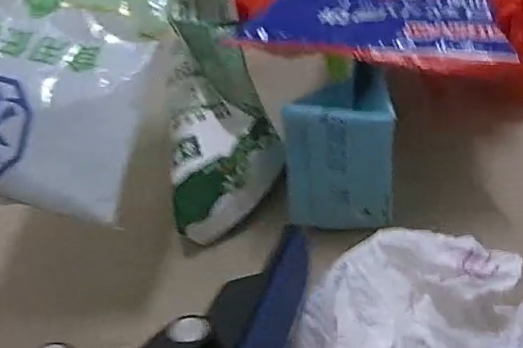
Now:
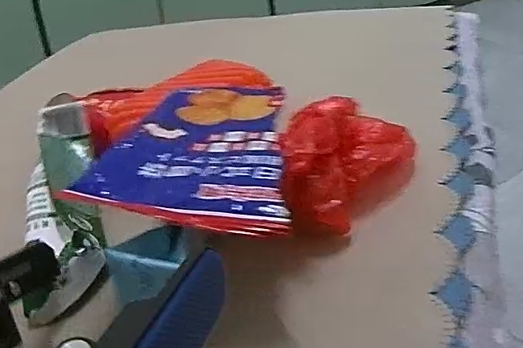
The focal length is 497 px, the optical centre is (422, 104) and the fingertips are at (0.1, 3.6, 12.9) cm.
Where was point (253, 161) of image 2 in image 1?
[456, 4]
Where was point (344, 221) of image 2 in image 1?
out of view
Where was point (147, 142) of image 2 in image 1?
out of view
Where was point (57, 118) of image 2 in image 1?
[196, 1]
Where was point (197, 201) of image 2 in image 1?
[404, 39]
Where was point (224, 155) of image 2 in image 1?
[418, 0]
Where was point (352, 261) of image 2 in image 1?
out of view
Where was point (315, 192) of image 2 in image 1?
[521, 44]
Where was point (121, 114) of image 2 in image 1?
out of view
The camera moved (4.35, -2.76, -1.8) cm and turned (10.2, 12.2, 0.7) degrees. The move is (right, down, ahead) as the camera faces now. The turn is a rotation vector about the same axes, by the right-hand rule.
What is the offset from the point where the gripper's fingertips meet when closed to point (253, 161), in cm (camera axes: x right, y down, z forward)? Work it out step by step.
Match in image 1: (456, 4)
Lens distortion: too large to triangulate
Estimated depth ≈ 19.1 cm
Right of the camera ≈ -6.8 cm
Down from the camera ≈ 2.3 cm
Offset = (right, down, depth) − fingertips = (-6.8, 2.3, 19.1) − (0.1, 3.6, 12.9) = (-6.9, -1.3, 6.2) cm
Between the fingers? no
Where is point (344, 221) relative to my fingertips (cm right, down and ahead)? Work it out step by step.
Match in image 1: out of view, so can't triangulate
Estimated depth ≈ 22.0 cm
Right of the camera = (x − centre x) × depth ÷ focal length = (344 − 422) × 22.0 ÷ 497 = -3.5 cm
Down from the camera = (y − centre y) × depth ÷ focal length = (221 − 104) × 22.0 ÷ 497 = 5.2 cm
Offset = (right, down, depth) − fingertips = (-3.5, 5.2, 22.0) − (0.1, 3.6, 12.9) = (-3.6, 1.6, 9.1) cm
Between the fingers? no
